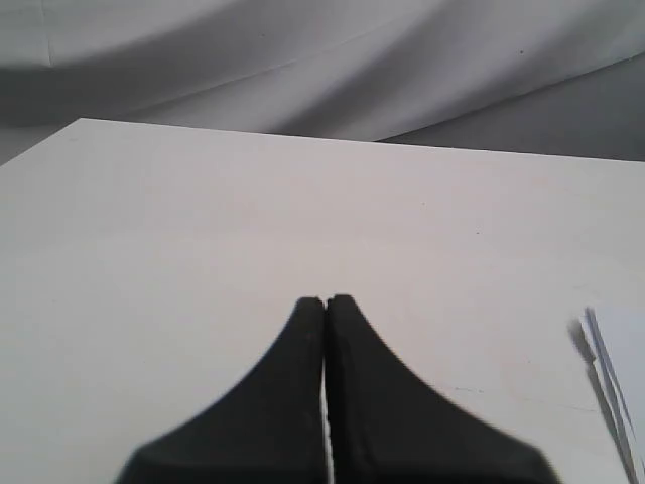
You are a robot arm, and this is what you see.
In camera coordinates, the paper near <617, 374> has a depth of 33.3cm.
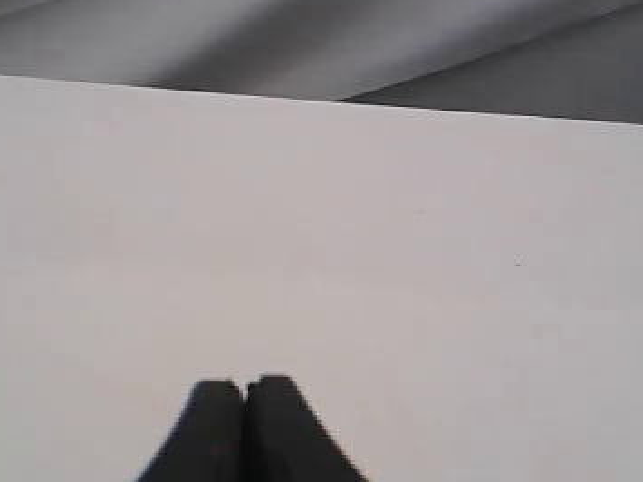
In camera coordinates, the spot at pixel <587, 13> has a depth of 90.2cm.
